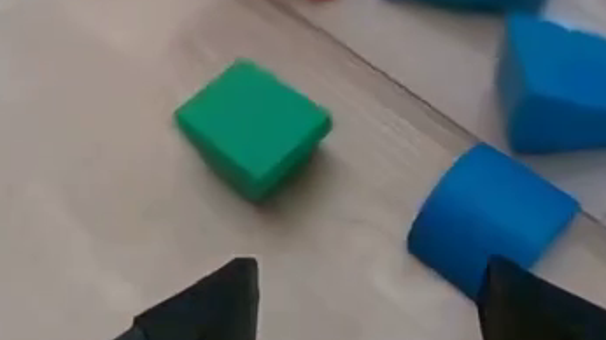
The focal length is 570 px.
Would pushing the rounded blue block at (x=491, y=214) to the left, as seen from the camera, move it toward the small green block at (x=254, y=125)?
[A] no [B] yes
B
If this image were shown on a transparent display and viewed from its front, is the rounded blue block at (x=491, y=214) to the right or left of the small green block at (x=254, y=125)?
[A] right [B] left
A
